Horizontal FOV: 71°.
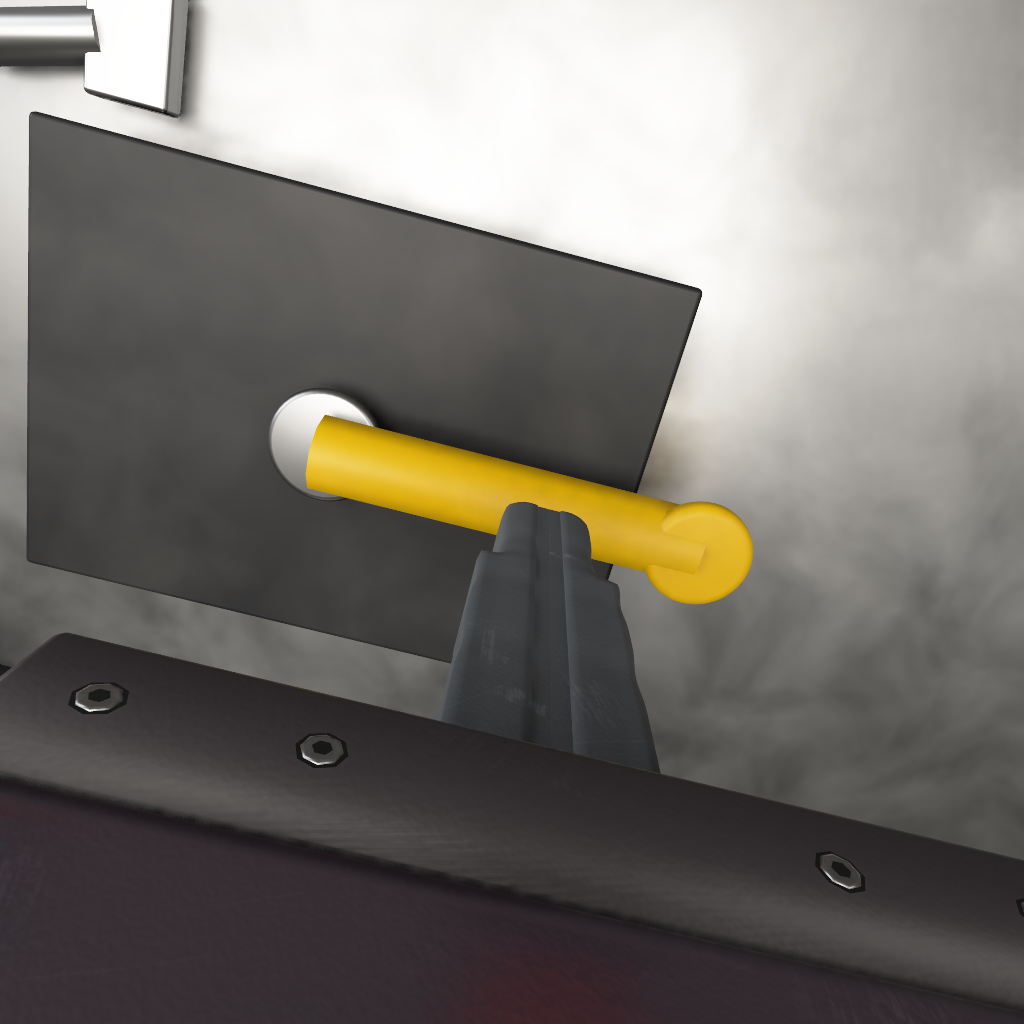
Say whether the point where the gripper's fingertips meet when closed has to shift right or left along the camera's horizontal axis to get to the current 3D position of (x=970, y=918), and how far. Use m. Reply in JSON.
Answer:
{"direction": "right", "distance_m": 0.036}

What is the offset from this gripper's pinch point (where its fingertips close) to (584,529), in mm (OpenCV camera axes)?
(11, -6, -12)

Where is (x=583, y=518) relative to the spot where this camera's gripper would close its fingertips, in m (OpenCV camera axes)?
(0.016, -0.008, 0.043)

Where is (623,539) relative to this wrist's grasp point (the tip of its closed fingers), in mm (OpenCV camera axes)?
(30, -1, 45)

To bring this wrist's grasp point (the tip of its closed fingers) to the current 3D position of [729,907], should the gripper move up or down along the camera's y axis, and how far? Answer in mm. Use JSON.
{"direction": "down", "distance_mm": 24}

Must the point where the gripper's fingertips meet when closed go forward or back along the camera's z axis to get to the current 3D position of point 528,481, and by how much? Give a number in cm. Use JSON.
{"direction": "forward", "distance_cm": 4.4}

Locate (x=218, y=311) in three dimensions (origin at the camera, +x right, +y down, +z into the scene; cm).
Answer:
(-9.9, -6.7, 24.0)

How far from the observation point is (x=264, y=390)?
0.249 m

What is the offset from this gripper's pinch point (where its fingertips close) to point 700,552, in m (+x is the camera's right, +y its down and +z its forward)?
(0.054, 0.003, 0.045)

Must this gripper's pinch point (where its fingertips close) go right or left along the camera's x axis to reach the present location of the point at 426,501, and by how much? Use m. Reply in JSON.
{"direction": "left", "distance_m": 0.034}

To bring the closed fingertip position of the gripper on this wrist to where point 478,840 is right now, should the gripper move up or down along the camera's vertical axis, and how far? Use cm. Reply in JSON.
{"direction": "down", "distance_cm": 1.8}

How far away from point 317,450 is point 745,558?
142 mm

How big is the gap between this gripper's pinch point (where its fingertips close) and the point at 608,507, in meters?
0.053

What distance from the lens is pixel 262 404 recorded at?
0.250 meters

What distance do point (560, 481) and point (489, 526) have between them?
0.090ft

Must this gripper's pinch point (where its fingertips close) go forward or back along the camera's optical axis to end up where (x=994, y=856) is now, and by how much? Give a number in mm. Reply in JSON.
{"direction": "back", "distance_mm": 109}

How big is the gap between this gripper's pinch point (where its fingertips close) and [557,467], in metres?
0.073

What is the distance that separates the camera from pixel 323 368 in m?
0.245

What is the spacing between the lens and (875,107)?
254 millimetres
